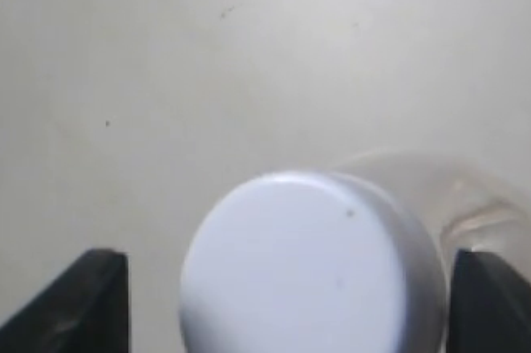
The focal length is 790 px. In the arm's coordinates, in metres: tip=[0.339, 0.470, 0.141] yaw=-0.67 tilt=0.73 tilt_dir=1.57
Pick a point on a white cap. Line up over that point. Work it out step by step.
White cap: pixel (308, 296)
Where the gripper would land: (292, 305)
Gap right in the picture ≈ 0.007 m
Gap up in the picture ≈ 0.002 m
Picture right, in the arm's axes = (cos(yaw), sin(yaw)) = (cos(-0.67), sin(-0.67)) = (0.784, -0.621)
Picture up, in the arm's axes = (-sin(yaw), cos(yaw)) = (0.621, 0.784)
Move = gap right × picture right + gap up × picture up = 0.007 × (0.784, -0.621) + 0.002 × (0.621, 0.784) = (0.007, -0.003) m
Target = tip + move = (0.339, 0.470) + (0.007, -0.003) = (0.346, 0.467) m
Length of the move = √(0.007² + (-0.003)²) = 0.008 m
Lined up already (within 0.02 m)? 0.008 < 0.02, so yes
